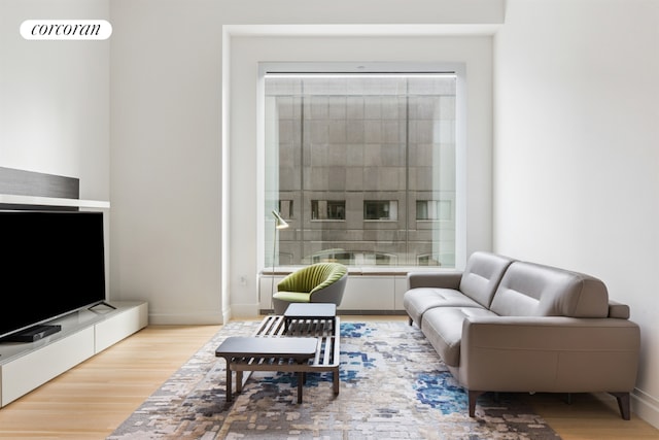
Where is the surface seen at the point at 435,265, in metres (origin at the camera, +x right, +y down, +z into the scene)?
(1.30, 0.56, 6.22)

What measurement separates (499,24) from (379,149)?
1923 mm

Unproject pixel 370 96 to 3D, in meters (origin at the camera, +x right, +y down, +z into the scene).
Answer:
(0.50, -1.52, 6.19)

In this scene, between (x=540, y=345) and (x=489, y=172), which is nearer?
(x=540, y=345)

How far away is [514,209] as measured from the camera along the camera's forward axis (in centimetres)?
523

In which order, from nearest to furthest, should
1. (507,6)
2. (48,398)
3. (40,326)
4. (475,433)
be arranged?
(475,433) → (48,398) → (40,326) → (507,6)

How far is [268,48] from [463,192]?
2.89 meters

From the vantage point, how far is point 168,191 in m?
5.52

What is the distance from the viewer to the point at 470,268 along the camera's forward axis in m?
5.11

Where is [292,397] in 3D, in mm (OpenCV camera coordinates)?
(-237, 1148, 3268)

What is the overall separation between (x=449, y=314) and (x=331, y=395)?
1.14 m

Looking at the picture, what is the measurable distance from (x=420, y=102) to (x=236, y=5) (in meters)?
2.41

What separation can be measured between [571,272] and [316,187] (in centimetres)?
350

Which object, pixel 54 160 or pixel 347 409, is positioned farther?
pixel 54 160

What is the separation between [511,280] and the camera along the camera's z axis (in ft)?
13.2

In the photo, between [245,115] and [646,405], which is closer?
[646,405]

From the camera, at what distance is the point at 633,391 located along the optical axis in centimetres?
315

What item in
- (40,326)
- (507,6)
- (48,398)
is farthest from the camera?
(507,6)

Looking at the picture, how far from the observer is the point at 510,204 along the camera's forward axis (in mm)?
5363

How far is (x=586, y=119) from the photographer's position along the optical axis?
146 inches

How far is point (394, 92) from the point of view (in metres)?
6.17

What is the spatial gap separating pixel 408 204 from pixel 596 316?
3313 millimetres

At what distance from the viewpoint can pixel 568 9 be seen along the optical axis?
4.02 m
